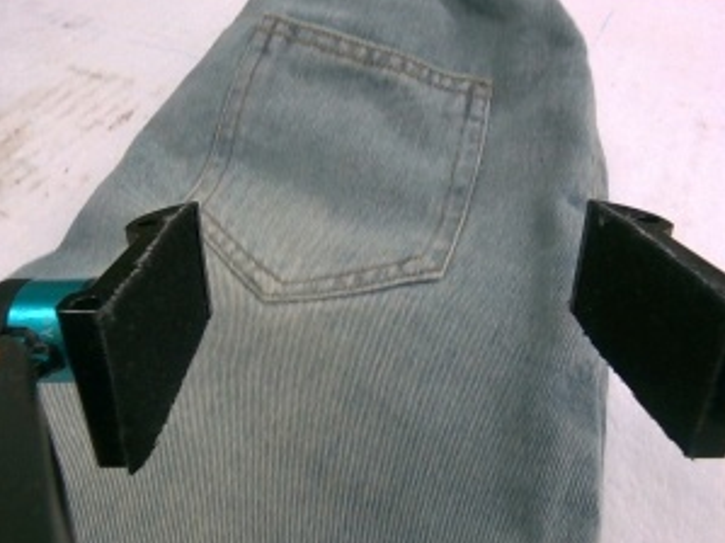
1. Of the point at <374, 212> and the point at <187, 420>, which is a longer way from the camera?
point at <374, 212>
2. Of the point at <575, 425> and the point at <306, 321>, which is a longer way from the camera?
point at <306, 321>
3. How far back from the lens is the point at <612, 425>? Use meters. Just the number.
0.157
4. distance the point at <272, 486> and the point at <374, 212>
Use meters. Just the number.
0.095
5. what depth is the point at <272, 486> at
Use meters. Just the number.
0.147
6. If I'm looking through this camera, how far away is the point at <335, 408>? Use meters. Just the number.
0.157
7. Not the pixel distance, the real one: how far is the point at <335, 408> from the point at <306, 321>? Use meters. Just the number.
0.030
8. What distance separates the point at <187, 420> from the point at <575, 425>? Use meters. Just the number.
0.110
